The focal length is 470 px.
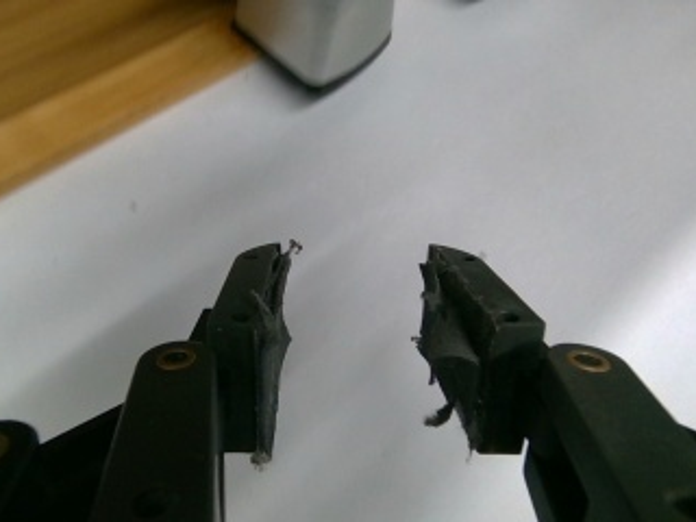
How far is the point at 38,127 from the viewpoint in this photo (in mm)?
162

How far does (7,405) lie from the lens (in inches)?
5.47

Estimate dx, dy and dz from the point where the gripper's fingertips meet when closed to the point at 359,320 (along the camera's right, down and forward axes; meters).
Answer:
(0.002, 0.014, 0.058)

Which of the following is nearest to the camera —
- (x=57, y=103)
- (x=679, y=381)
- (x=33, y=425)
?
(x=33, y=425)

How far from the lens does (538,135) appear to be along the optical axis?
219mm

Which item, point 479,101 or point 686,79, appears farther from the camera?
point 686,79

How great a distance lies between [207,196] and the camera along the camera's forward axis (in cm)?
17.6

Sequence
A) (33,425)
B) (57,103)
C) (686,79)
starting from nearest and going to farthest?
(33,425) → (57,103) → (686,79)

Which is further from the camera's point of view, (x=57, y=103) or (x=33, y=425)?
(x=57, y=103)

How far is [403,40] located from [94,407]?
200 mm

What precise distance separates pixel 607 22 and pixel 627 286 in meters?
0.15

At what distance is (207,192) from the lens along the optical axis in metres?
0.18

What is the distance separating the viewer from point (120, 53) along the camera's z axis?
185 mm

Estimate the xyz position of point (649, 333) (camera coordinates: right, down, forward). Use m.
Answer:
(0.119, 0.029, 0.195)

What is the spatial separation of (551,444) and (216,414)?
0.149ft

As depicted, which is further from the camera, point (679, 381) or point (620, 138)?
point (620, 138)

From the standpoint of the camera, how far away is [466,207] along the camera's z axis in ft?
0.65

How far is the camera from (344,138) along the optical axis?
197mm

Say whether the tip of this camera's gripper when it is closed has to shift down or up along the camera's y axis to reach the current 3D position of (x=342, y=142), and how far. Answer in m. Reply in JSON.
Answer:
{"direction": "up", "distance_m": 0.057}

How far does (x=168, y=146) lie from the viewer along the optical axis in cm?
17.9

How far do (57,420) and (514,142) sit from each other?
0.21 metres

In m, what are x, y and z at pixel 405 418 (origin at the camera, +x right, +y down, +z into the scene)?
(0.019, 0.054, 0.164)

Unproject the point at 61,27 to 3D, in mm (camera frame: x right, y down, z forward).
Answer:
(-117, -95, 183)

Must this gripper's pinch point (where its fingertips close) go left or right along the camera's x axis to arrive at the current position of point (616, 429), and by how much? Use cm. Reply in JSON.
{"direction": "right", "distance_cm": 2.8}

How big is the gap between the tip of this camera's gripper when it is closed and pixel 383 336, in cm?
6.3

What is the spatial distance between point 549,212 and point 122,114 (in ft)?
0.58

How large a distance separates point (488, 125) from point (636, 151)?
0.07 meters
